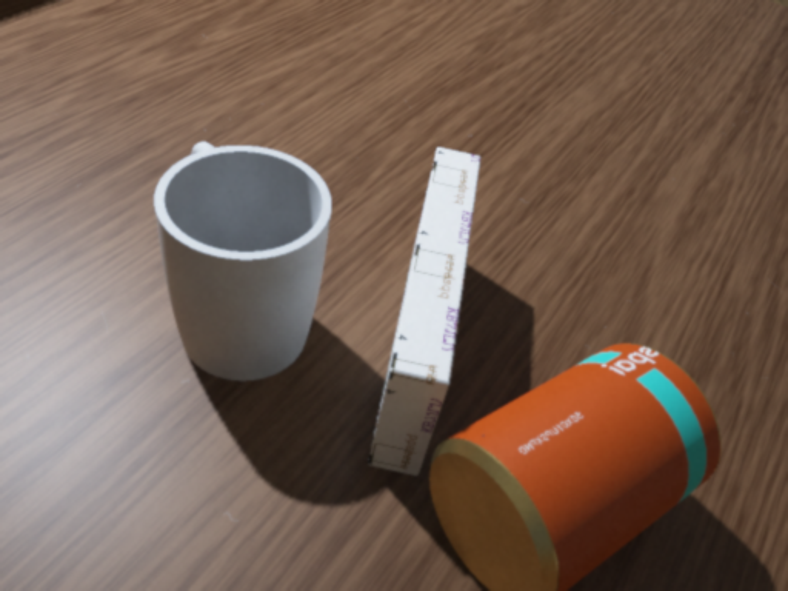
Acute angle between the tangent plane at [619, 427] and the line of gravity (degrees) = 81
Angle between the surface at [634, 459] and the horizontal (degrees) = 30
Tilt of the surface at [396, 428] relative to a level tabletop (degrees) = 90
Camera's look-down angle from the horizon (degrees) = 46
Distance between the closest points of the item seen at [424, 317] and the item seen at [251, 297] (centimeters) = 4
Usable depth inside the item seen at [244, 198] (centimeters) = 9
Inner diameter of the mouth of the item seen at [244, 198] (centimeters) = 7
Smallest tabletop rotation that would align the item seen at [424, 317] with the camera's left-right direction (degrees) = 81
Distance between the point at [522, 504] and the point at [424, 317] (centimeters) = 9
